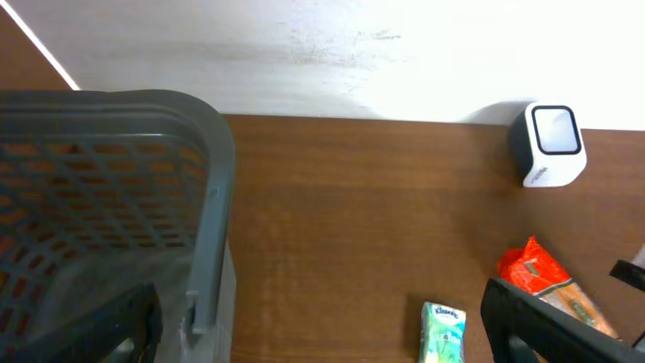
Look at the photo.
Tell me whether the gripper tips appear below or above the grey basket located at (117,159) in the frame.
In the frame, the gripper tips are below the grey basket located at (117,159).

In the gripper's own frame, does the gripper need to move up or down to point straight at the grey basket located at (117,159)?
The gripper should go down.

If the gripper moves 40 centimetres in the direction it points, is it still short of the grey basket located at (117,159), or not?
No

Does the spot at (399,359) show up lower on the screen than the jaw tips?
Yes.

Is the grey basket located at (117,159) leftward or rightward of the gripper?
Easy: left.

